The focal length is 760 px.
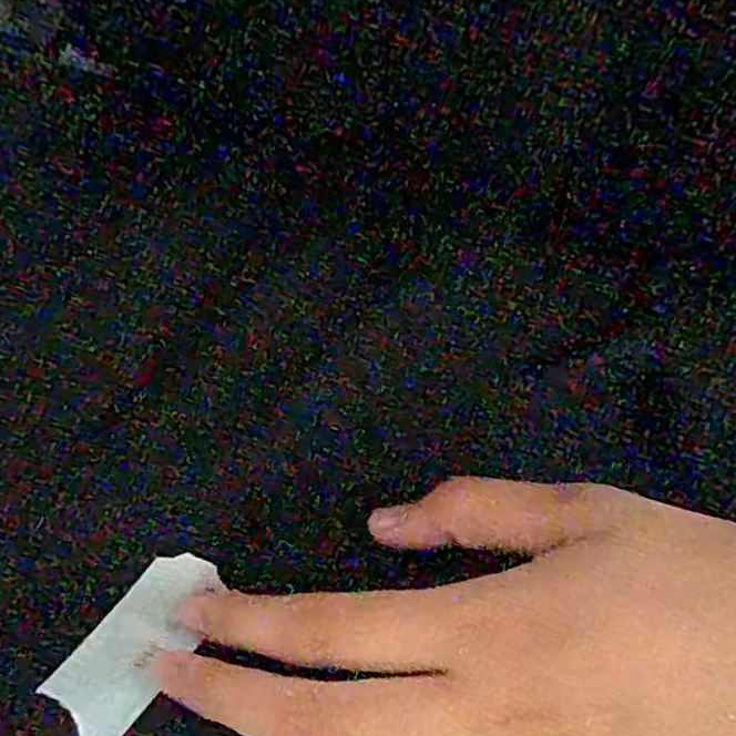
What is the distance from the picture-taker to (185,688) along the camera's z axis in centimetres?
18.3

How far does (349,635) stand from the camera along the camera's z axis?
0.168 meters

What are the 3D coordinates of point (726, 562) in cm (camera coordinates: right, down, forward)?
(8.1, 4.5, 17.3)

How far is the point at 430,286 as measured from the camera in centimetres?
31.8

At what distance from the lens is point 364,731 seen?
16.1cm

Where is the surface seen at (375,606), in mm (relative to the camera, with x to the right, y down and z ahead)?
(2, 56, 169)

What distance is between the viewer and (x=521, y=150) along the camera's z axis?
311 millimetres

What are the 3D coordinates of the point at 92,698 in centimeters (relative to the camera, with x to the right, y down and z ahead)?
(-7.2, 8.8, 18.8)

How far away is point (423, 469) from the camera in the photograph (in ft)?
0.955

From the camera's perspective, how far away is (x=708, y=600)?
6.64 inches

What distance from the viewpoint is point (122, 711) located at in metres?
0.188

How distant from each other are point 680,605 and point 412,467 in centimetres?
13.8

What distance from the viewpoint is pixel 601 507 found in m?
0.183
